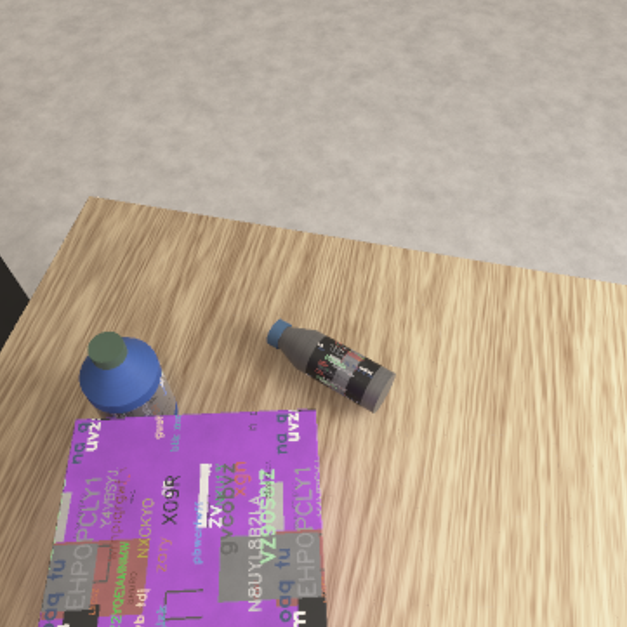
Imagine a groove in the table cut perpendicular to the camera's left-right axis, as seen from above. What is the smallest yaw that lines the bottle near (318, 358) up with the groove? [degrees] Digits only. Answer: 58
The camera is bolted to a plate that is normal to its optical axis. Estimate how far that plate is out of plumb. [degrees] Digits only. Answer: 58
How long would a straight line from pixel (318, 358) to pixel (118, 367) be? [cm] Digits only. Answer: 20
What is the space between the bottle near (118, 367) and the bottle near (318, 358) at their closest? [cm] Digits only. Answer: 11
